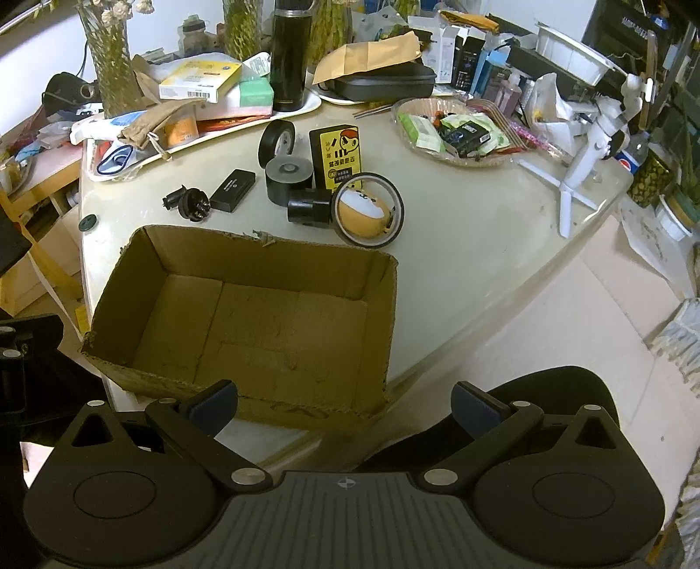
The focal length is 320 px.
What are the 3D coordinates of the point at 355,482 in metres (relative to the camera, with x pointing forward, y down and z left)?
(0.055, 0.033, -0.002)

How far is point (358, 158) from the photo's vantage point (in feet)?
1.24

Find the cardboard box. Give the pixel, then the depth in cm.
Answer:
(244,324), 29.4 cm

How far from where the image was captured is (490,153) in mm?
497

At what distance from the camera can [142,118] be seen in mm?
362

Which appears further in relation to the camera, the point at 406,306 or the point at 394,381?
the point at 406,306

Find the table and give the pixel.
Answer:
(459, 244)

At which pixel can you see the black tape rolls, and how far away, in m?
(288, 173), 0.365 m

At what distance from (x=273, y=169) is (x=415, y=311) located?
0.23 meters

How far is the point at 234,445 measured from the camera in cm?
24.3

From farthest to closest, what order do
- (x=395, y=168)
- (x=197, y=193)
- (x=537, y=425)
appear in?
1. (x=395, y=168)
2. (x=197, y=193)
3. (x=537, y=425)

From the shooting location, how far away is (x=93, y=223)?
1.111 feet

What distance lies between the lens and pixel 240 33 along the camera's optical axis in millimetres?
441

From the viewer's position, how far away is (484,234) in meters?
0.41

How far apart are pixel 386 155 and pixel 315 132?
0.566 ft

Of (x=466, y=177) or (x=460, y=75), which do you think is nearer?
(x=466, y=177)

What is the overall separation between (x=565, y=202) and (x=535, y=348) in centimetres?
56.4

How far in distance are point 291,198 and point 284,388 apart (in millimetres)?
202

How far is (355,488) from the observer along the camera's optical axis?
5.4 cm

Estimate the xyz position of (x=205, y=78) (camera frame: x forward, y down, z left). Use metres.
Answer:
(0.395, -0.360, 0.223)
